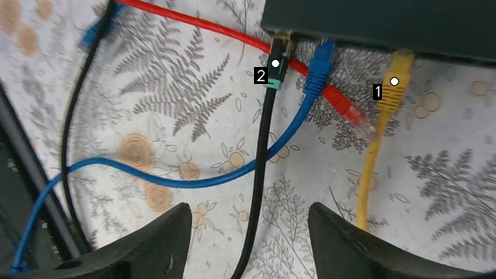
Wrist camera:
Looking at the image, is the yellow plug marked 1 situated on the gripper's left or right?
Right
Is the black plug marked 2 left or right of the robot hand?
Right
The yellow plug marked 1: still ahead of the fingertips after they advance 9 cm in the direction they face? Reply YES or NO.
NO
